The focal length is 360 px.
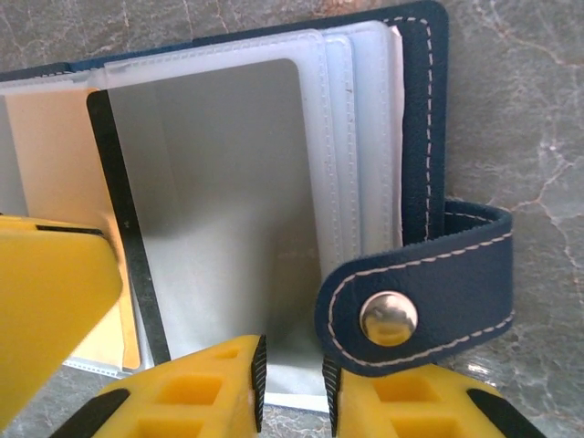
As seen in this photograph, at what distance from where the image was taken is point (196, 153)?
86 millimetres

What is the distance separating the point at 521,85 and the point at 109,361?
0.447 ft

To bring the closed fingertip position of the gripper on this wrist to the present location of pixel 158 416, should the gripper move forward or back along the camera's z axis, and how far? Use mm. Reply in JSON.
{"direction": "back", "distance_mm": 37}

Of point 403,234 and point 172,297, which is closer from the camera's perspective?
point 403,234

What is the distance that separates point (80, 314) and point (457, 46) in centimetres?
10.1

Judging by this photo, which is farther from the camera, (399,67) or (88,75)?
(88,75)

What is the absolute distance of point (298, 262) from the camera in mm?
86

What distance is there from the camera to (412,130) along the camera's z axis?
7.4cm

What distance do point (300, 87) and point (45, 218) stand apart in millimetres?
90

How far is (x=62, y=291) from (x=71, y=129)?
47 millimetres

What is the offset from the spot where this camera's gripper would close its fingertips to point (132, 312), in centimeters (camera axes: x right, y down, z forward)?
(-4.9, -0.6, 1.3)

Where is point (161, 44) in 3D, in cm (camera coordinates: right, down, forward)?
(-3.6, -4.6, 9.6)

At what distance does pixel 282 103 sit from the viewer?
0.078 meters

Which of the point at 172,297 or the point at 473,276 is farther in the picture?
the point at 172,297

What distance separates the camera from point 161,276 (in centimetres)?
9.9

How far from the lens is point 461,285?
6.1cm

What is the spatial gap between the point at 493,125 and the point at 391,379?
0.057 meters

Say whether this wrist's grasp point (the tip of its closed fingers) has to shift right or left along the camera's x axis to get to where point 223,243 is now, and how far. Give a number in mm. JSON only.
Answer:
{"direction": "left", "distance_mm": 19}

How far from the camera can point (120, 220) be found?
9.9 centimetres

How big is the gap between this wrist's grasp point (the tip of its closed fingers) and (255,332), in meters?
0.012

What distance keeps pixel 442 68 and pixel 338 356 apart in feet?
0.194

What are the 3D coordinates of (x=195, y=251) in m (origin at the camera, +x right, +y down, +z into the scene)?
(-0.026, 0.009, 0.093)

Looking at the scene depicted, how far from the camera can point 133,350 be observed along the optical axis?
11.0cm

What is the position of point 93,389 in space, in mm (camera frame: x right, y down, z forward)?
(-79, 68, 139)

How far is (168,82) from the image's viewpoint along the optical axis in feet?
0.275
